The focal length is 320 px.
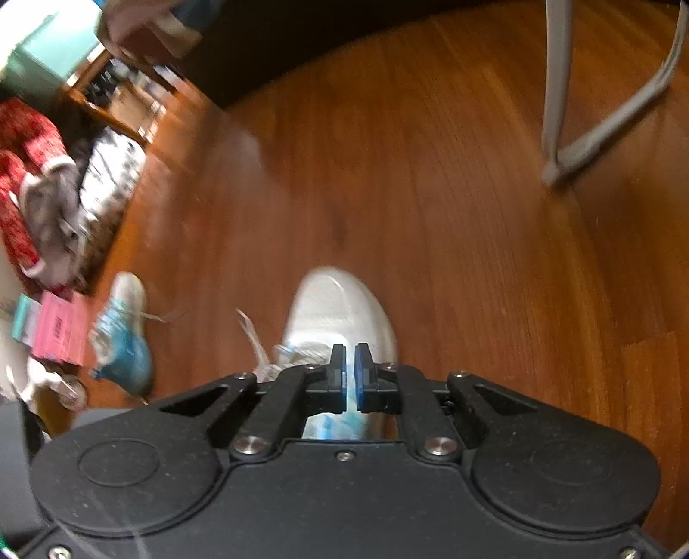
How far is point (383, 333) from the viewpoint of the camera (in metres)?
0.302

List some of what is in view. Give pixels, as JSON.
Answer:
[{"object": "pink box", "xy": [58, 331]}]

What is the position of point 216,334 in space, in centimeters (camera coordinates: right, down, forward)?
(-19.0, 8.3, 44.1)

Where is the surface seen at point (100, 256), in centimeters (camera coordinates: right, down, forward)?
(-79.4, -6.8, 81.1)

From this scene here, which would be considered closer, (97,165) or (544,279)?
(544,279)

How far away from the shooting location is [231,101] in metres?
0.669

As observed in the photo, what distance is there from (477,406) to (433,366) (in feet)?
0.771

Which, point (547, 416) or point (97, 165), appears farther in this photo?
point (97, 165)

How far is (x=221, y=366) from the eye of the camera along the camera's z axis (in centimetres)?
41.8

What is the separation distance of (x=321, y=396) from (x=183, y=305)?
490 millimetres

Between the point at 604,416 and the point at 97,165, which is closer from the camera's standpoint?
the point at 604,416

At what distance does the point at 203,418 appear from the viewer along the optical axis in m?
0.066

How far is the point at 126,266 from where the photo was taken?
0.678 meters

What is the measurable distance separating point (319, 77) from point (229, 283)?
1.424 feet

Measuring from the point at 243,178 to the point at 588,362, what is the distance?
57.0cm

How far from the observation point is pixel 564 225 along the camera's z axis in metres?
0.273

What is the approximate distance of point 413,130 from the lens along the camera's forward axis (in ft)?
1.304

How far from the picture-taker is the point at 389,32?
0.512 metres
